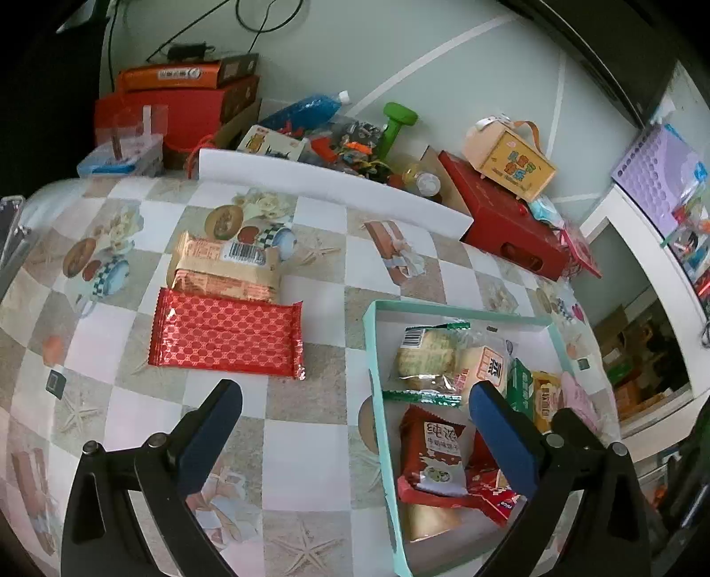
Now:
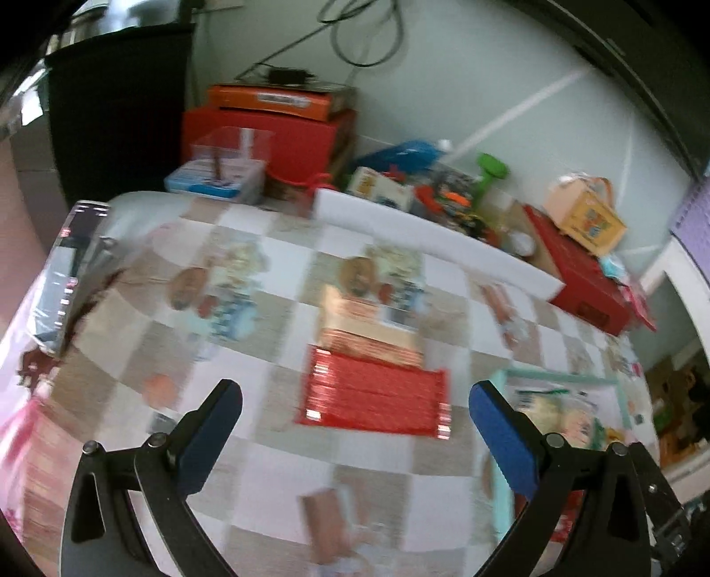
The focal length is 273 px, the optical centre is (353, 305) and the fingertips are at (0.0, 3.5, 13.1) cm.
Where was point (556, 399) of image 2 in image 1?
[450, 333]
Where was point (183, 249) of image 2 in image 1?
[79, 224]
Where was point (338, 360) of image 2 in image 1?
[183, 299]
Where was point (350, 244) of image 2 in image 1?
[222, 195]
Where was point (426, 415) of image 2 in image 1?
[277, 352]
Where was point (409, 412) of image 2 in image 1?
[259, 350]
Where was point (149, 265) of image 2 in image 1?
[51, 244]
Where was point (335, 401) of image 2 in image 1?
[179, 339]
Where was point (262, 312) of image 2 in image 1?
[133, 267]
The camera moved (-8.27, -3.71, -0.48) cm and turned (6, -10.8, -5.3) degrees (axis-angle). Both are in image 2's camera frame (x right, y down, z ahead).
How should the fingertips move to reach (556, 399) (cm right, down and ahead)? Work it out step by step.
Same point in image 1: (450, 333)
Lens distortion: too large to triangulate
Estimated depth ~ 20.4 cm
Right of the camera ~ 20.1 cm
Down from the camera ~ 9.4 cm
From the fingertips = (right, down, depth) - fingertips = (20.1, 9.4, 20.4) - (0.0, 3.5, 13.1) = (20.1, 5.9, 7.3) cm
Between the fingers? no
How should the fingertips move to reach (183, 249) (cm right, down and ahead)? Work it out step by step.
Same point in image 1: (79, 224)
Lens distortion: too large to triangulate
Estimated depth ~ 25.3 cm
Right of the camera ~ -18.6 cm
Down from the camera ~ -6.1 cm
From the fingertips = (right, down, depth) - fingertips = (-18.6, -6.1, 25.3) - (0.0, 3.5, 13.1) = (-18.6, -9.6, 12.2) cm
Between the fingers? no
